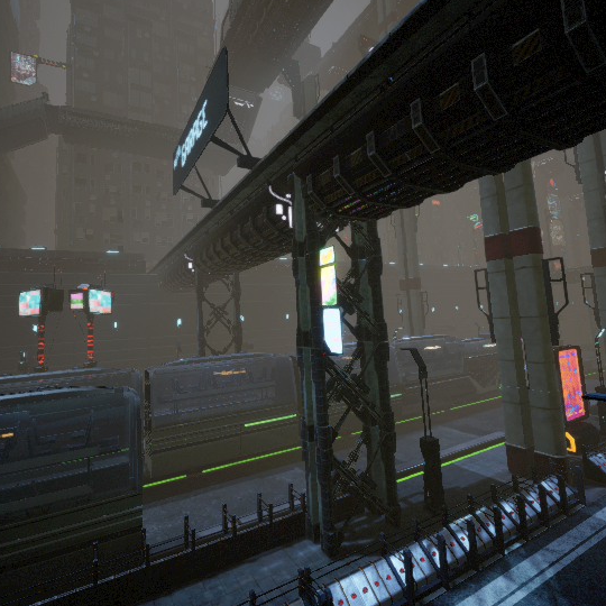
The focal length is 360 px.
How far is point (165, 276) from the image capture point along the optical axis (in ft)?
104

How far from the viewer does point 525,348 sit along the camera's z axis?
50.2 ft

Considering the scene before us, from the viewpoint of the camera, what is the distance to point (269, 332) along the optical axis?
1576 inches

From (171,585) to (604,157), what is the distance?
2898 centimetres

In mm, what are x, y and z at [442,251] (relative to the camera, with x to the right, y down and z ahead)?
(27357, -10284, 71316)

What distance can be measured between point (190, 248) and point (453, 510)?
18.8m

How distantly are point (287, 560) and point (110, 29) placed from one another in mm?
59148

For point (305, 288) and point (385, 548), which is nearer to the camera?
point (385, 548)

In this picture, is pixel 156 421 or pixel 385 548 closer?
pixel 385 548

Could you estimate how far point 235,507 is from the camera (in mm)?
16199

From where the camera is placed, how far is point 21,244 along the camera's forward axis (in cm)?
4997

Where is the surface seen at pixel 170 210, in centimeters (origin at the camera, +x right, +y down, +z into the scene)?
(-1762, -1232, 4607)

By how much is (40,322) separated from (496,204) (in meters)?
24.2

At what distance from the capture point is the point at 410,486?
50.0 ft

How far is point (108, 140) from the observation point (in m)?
35.4

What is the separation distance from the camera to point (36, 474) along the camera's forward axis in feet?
37.5

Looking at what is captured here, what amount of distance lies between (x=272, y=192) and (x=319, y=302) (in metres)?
4.40

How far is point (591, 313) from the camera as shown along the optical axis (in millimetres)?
51894

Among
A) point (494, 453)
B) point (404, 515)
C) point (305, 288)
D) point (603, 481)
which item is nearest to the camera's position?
point (305, 288)

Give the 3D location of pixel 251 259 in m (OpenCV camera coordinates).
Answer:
(-2.68, -2.29, 18.44)

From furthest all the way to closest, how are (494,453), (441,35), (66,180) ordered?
(66,180) → (494,453) → (441,35)

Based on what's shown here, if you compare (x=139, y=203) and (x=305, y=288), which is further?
(x=139, y=203)

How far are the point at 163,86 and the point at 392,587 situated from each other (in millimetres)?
56238
